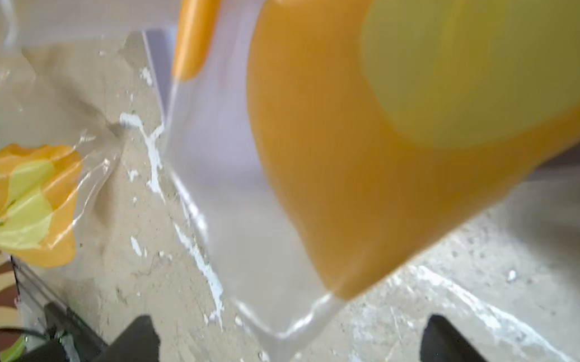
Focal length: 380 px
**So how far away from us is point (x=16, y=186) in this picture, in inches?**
about 10.9 in

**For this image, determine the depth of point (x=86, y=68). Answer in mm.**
about 302 mm

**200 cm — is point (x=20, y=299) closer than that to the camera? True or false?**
true

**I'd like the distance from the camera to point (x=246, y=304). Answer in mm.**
about 220 mm

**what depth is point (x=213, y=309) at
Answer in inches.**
about 10.0 in

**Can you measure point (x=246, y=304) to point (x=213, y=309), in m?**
about 0.043 m

